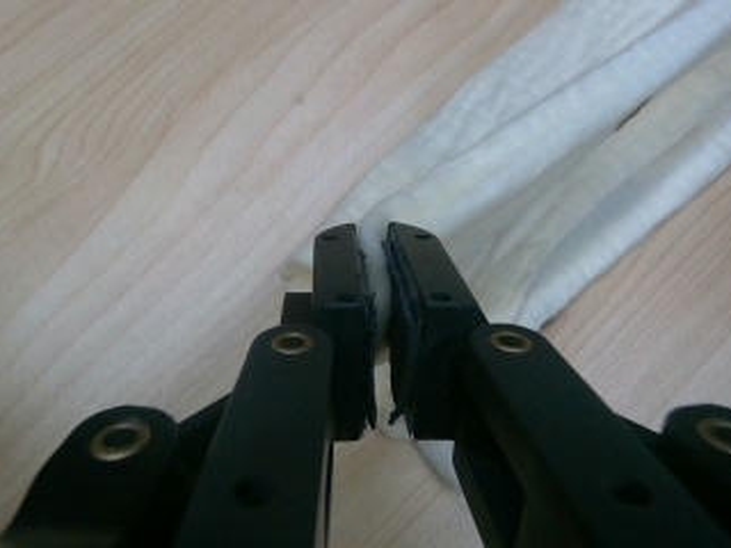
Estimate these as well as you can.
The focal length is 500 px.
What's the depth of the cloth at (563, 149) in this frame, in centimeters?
16.2 cm
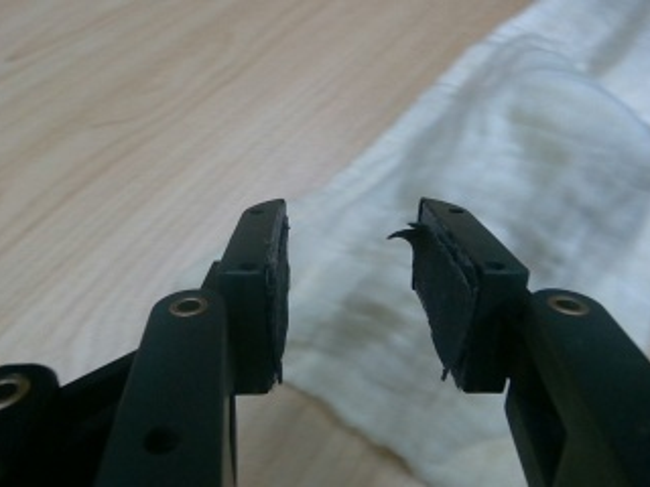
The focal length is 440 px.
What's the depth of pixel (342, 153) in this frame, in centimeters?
17.8 cm
